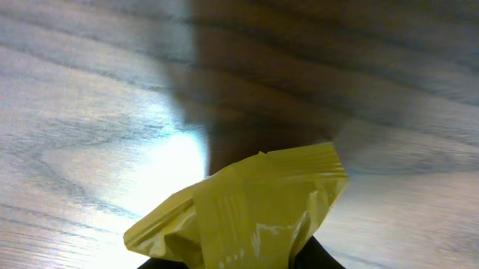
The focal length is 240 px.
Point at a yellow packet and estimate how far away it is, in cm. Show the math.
Position in the image: (238, 223)
Endpoints: (159, 257), (346, 180)
Size in the image = √((346 − 159)² + (257 − 180)²) = 202 px
True size ≈ 5.4 cm
Distance from the camera = focal length × true size ÷ size in the image = 240 × 5.4 ÷ 202 = 6.4 cm
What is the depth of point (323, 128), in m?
0.076
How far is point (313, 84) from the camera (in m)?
0.068
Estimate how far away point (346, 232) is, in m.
0.106
